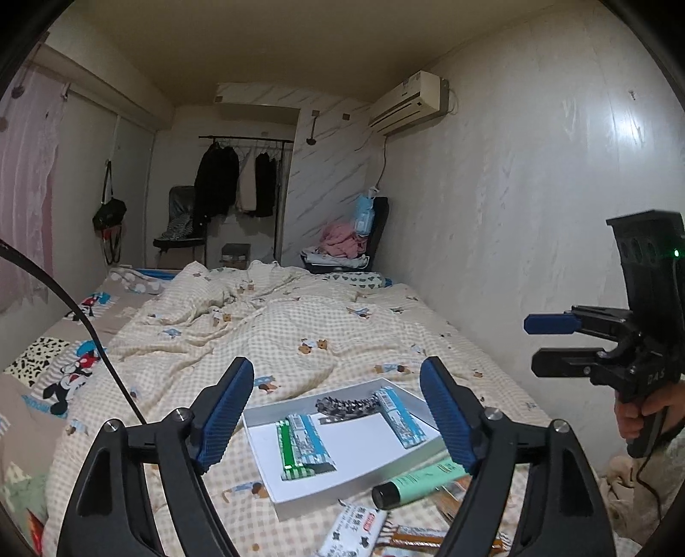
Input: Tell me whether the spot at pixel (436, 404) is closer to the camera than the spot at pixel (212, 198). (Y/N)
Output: Y
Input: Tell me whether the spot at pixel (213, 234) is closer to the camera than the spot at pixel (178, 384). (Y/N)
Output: N
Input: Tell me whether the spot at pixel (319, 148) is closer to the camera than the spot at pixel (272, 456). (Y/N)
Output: N
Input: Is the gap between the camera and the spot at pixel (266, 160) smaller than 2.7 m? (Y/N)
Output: Y
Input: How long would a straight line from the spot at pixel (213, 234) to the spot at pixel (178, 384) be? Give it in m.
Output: 2.35 m
